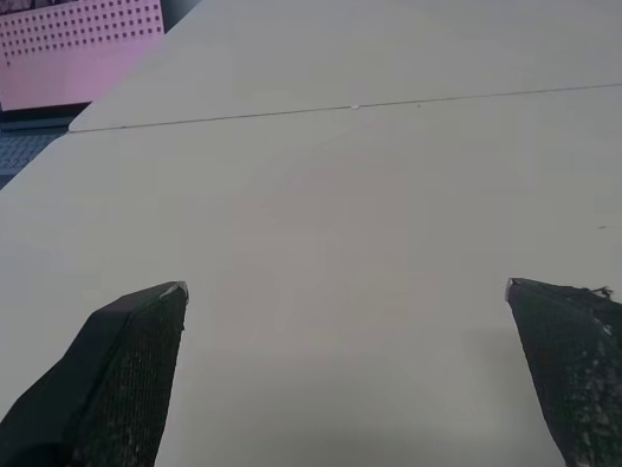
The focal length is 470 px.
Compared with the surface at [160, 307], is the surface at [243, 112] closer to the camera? no
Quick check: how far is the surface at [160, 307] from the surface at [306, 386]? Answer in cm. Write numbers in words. four centimetres
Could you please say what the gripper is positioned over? A plain white surface.
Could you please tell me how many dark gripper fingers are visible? There are two dark gripper fingers visible.
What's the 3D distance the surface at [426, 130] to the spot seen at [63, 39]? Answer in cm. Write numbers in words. sixty-eight centimetres
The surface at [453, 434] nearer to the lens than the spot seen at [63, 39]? yes
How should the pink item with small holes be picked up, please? Gently, by its edge.
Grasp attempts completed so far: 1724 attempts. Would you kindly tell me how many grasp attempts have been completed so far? So far, 1724 grasp attempts have been completed.
